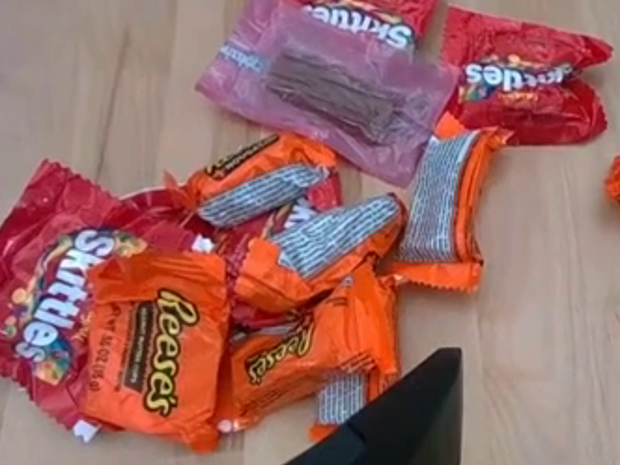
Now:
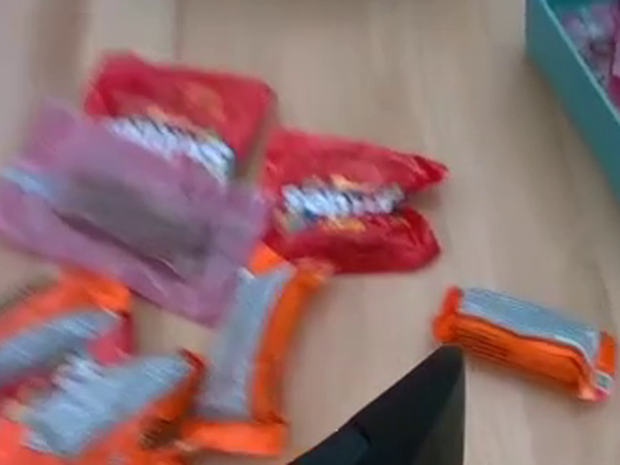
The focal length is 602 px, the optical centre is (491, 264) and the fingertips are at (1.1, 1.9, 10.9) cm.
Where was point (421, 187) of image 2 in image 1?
[587, 65]
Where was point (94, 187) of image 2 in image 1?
[297, 65]
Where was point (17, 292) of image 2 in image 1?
[250, 145]
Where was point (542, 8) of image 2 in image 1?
out of view
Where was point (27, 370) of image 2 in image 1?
[260, 211]
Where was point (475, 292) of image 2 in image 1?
out of view
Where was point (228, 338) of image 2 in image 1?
[425, 192]
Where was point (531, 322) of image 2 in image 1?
out of view
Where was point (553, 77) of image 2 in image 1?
out of view
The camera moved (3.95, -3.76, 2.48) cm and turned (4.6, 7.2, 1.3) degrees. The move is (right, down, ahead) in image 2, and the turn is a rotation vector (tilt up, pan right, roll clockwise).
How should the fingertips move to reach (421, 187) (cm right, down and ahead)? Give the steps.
In image 1: (587, 65)
Lens distortion: small
Corrected for the turn = (587, 65) rotated by (-4.6, -7.2, -1.3) degrees = (505, 118)
Disparity in x = 505 - 421 = 84 px
Pixels from centre = 505 - 491 = 14 px
Depth = (focal length * move right - pixels from centre * move ahead) / disparity = (602 * 3.95 - 14 * 2.48) / 84 = (2377.9 - 34.72) / 84 = 2343.18 / 84 = 27.9 cm
Right of the camera = (x - centre x) * depth / focal length = (421 - 491) * 27.9 / 602 = -3.2 cm
Down from the camera = (y - centre y) * depth / focal length = (187 - 264) * 27.9 / 602 = -3.6 cm
From the fingertips = (right, down, depth) - fingertips = (-3.2, -3.6, 27.9) - (1.1, 1.9, 10.9) = (-4.3, -5.5, 17.0) cm
Between the fingers? no
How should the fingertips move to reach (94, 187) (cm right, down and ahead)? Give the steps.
In image 1: (297, 65)
Lens distortion: small
Corrected for the turn = (297, 65) rotated by (-4.6, -7.2, -1.3) degrees = (211, 114)
Disparity in x = 211 - 94 = 117 px
Pixels from centre = 211 - 491 = -280 px
Depth = (focal length * move right - pixels from centre * move ahead) / disparity = (602 * 3.95 - (-280) * 2.48) / 117 = (2377.9 - (-694.4)) / 117 = 3072.3 / 117 = 26.3 cm
Right of the camera ≈ -17.6 cm
Down from the camera ≈ -3.4 cm
From the fingertips = (right, down, depth) - fingertips = (-17.6, -3.4, 26.3) - (1.1, 1.9, 10.9) = (-18.7, -5.3, 15.4) cm
Between the fingers? no
